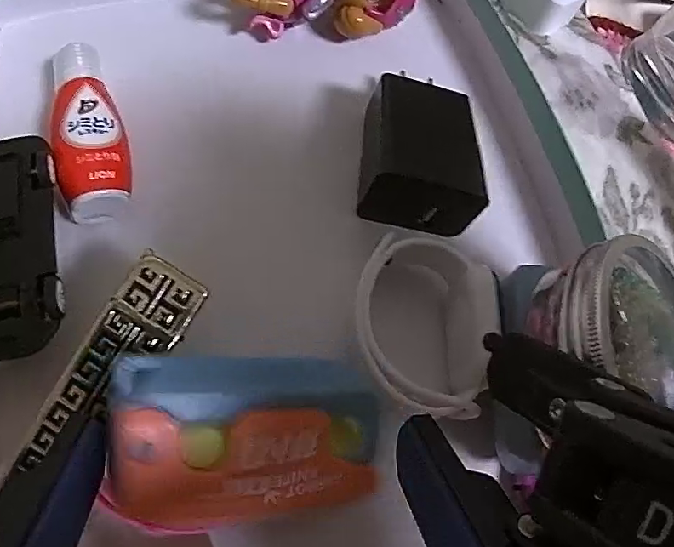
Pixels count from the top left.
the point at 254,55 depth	20.9 centimetres
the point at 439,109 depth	18.8 centimetres
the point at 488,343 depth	14.9 centimetres
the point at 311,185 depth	19.4 centimetres
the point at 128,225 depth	17.0 centimetres
